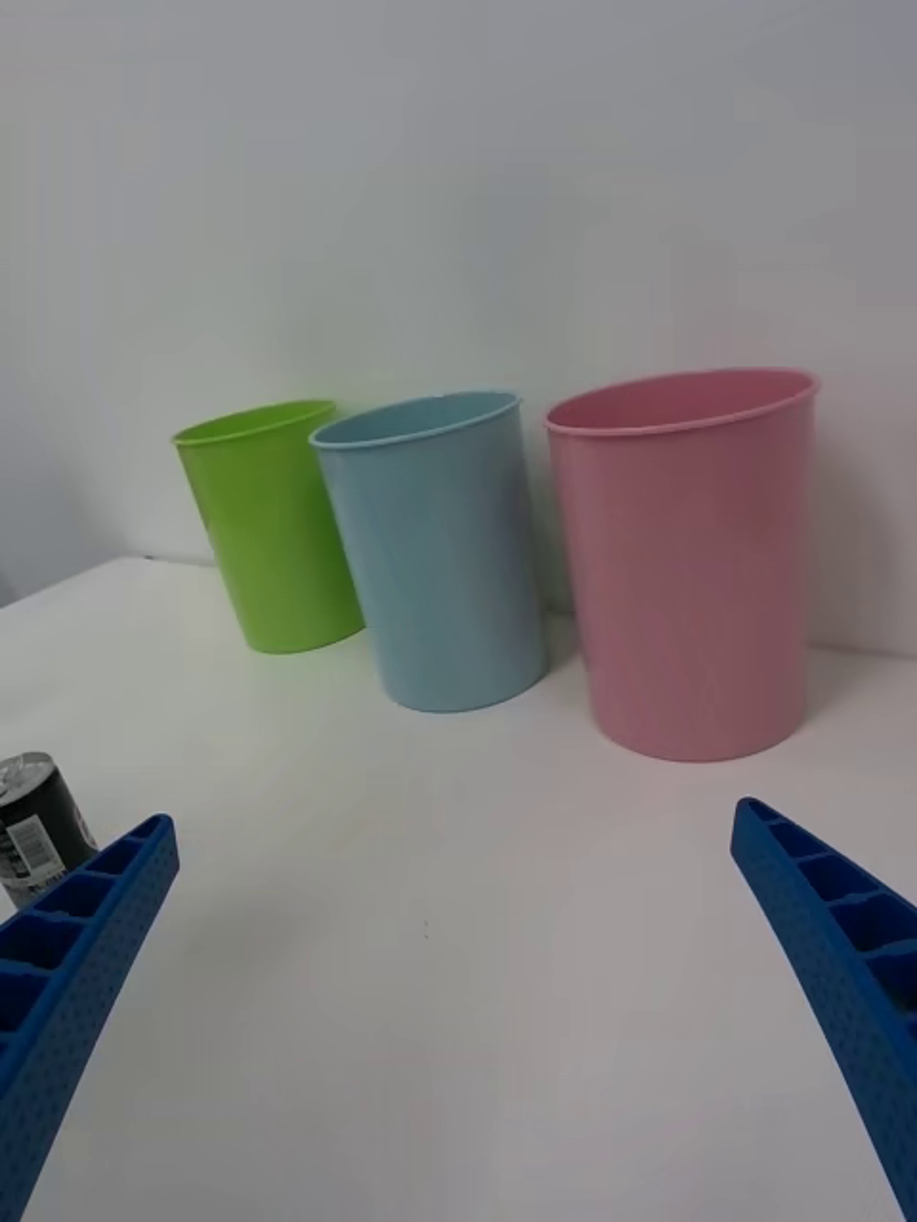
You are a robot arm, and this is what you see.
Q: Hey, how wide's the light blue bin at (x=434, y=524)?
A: I'd put it at 138mm.
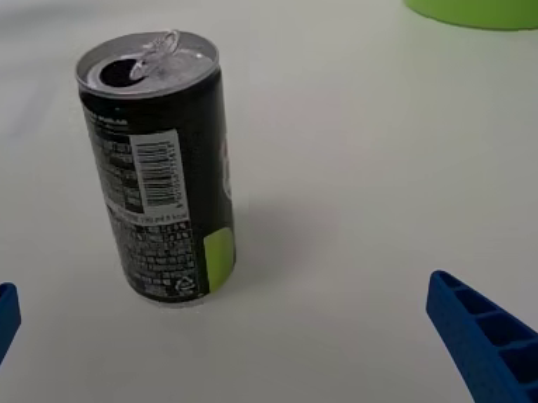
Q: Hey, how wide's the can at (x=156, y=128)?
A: I'd put it at 48mm.
